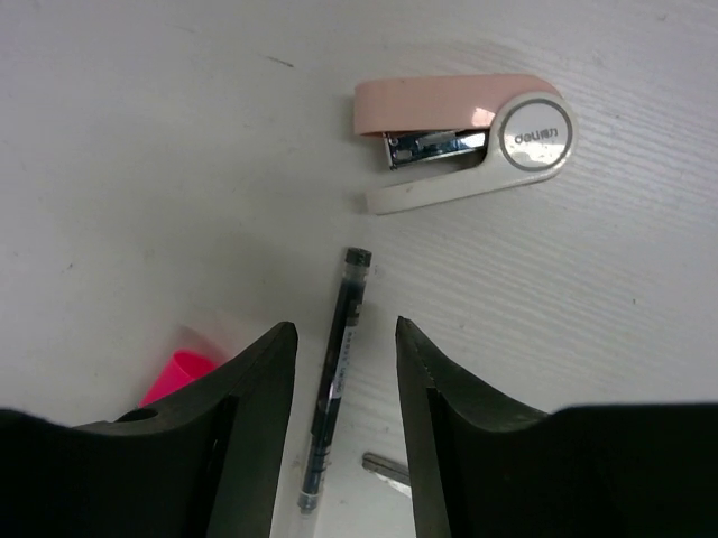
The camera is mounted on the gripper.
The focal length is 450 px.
the spot at (526, 250) observed depth - 16.1 cm
camera-to-spot at (236, 31) distance - 15.1 cm
range to the thin dark pen at (337, 370) - 17.1 cm
true distance the spot at (245, 398) to the thin dark pen at (337, 370) - 8.9 cm
viewer distance to the spot at (245, 398) - 8.4 cm
the spot at (594, 179) depth from viewpoint - 15.5 cm
nearer the camera, the spot at (532, 79) or the spot at (136, 191) - The spot at (532, 79)
